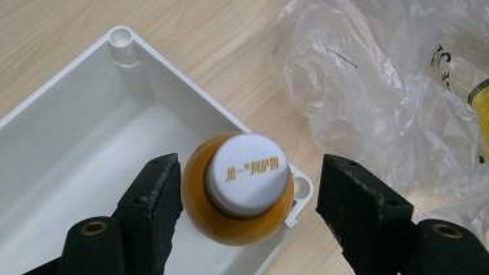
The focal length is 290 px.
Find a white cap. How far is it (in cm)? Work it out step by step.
Pixel: (249, 165)
Edge pixels: (218, 203), (277, 145)
Apparent size = sqrt((277 - 218)^2 + (203 - 145)^2) = 83 px
True size ≈ 3.2 cm
Distance from the camera = focal length * true size / apparent size = 290 * 3.2 / 83 = 11.2 cm
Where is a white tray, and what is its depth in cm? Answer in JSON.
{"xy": [44, 174], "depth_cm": 26.0}
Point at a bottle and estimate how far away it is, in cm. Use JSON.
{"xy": [237, 180], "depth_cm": 10.6}
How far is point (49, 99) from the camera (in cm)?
21.0
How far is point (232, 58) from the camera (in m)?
0.31
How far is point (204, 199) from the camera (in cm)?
13.3
